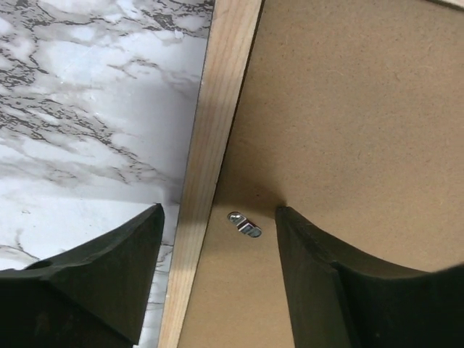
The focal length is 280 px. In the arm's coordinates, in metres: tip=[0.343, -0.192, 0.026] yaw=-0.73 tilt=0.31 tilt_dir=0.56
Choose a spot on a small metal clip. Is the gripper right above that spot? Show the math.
Small metal clip: at (245, 226)
Where the gripper would land: (220, 202)
Error right in the image ≈ 0.013 m
Error up in the image ≈ -0.018 m
Image right, in the arm's axes = (cos(yaw), sin(yaw)) = (cos(-0.73), sin(-0.73)) = (0.745, -0.667)
Image up, in the arm's axes = (-sin(yaw), cos(yaw)) = (0.667, 0.745)
Move = error right × image right + error up × image up = 0.013 × (0.745, -0.667) + (-0.018) × (0.667, 0.745) = (-0.002, -0.022) m
Target = tip + move = (0.343, -0.192) + (-0.002, -0.022) = (0.341, -0.214) m
Distance to move = √((-0.002)² + (-0.022)²) = 0.022 m
Lined up (within 0.02 m)? 0.022 ≥ 0.02, so no
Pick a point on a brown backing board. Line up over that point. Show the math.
Brown backing board: at (349, 128)
Where the gripper would land: (220, 202)
Error right in the image ≈ 0.063 m
Error up in the image ≈ 0.042 m
Image right, in the arm's axes = (cos(yaw), sin(yaw)) = (cos(-0.73), sin(-0.73)) = (0.745, -0.667)
Image up, in the arm's axes = (-sin(yaw), cos(yaw)) = (0.667, 0.745)
Move = error right × image right + error up × image up = 0.063 × (0.745, -0.667) + 0.042 × (0.667, 0.745) = (0.075, -0.011) m
Target = tip + move = (0.343, -0.192) + (0.075, -0.011) = (0.418, -0.203) m
Distance to move = √(0.075² + (-0.011)²) = 0.076 m
Lined up to begin with (within 0.02 m)? 0.076 ≥ 0.02, so no
